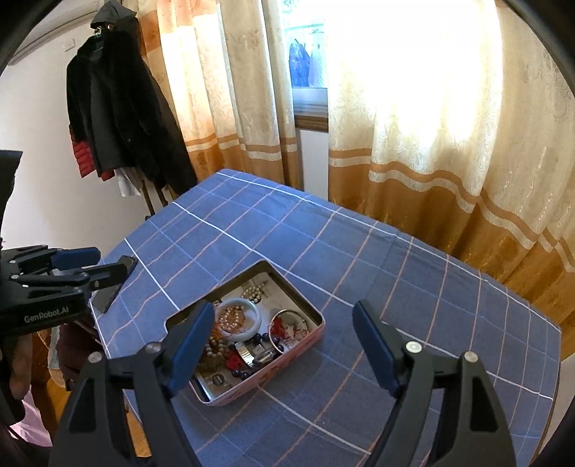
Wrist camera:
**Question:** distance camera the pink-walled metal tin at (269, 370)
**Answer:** Around 24.7 cm.

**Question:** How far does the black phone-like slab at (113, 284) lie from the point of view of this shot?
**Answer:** Around 14.1 cm.

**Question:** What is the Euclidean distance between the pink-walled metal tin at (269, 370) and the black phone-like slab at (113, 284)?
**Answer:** Around 20.6 cm.

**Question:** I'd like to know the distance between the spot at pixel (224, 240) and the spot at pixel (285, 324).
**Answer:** Around 23.1 cm.

